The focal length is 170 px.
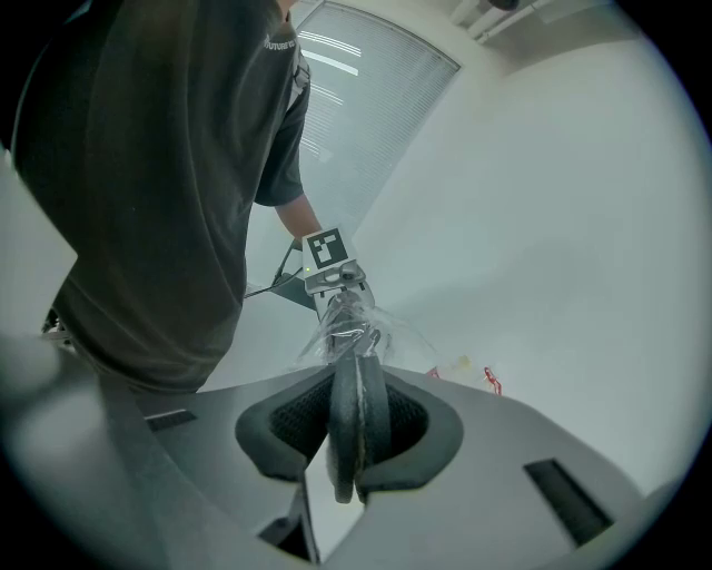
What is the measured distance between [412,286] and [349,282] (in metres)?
0.482

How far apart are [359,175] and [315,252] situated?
1048mm

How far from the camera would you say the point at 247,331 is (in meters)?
0.394

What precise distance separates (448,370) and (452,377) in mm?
23

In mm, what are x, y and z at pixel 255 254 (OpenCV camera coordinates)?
(-816, -231, 1247)

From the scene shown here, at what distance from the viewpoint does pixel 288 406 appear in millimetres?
56

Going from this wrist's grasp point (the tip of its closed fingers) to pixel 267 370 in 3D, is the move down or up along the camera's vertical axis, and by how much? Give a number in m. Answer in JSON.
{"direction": "down", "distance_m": 0.161}

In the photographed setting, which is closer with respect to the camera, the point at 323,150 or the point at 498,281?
the point at 498,281

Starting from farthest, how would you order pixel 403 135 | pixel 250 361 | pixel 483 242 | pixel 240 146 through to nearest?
pixel 403 135, pixel 483 242, pixel 250 361, pixel 240 146

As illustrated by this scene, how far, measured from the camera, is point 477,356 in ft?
1.146

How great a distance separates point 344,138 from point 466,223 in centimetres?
96.0

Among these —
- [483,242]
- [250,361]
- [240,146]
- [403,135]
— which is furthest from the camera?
[403,135]

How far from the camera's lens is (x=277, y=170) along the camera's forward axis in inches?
10.58

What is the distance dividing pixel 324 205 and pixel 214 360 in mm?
1163

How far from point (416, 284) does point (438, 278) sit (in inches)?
4.20

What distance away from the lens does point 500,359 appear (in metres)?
0.296

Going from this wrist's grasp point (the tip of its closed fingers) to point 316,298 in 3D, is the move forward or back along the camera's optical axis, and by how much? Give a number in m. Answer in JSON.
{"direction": "forward", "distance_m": 0.171}

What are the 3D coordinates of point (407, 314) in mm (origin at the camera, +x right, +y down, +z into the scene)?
(211, 128, 656)

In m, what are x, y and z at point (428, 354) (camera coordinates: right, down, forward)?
(0.238, 0.233, 0.496)

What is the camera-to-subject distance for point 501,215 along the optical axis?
1.380ft

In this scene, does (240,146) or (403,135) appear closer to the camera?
(240,146)

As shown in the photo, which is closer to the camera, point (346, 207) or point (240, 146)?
point (240, 146)

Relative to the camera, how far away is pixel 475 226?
1.655 feet

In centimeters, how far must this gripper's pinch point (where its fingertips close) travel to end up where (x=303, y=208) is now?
34.1

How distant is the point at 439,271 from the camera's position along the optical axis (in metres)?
0.590

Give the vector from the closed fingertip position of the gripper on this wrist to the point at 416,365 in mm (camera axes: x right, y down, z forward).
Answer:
(214, 228, 411)

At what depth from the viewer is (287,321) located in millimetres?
491
